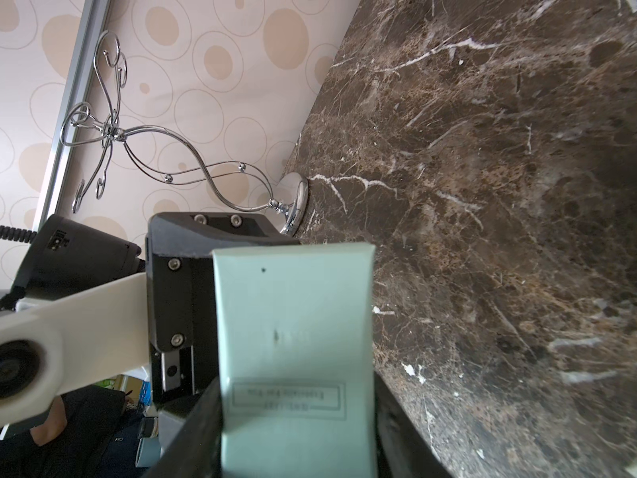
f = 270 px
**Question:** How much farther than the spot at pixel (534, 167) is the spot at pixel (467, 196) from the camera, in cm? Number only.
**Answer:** 3.5

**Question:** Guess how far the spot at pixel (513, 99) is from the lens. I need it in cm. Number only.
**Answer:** 24.3

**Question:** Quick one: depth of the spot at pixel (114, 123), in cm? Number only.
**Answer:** 37.9

